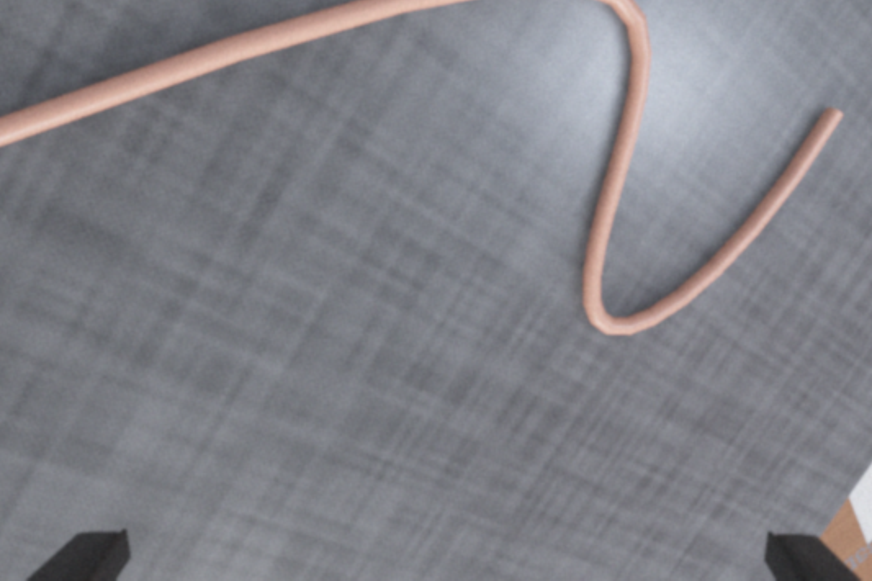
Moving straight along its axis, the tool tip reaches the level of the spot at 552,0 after 117 mm.
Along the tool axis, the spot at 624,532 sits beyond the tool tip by 142 mm.
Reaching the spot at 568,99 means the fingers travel 32 mm to the right, 59 mm up and 121 mm forward.
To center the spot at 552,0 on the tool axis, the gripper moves 26 mm to the right and 84 mm up.
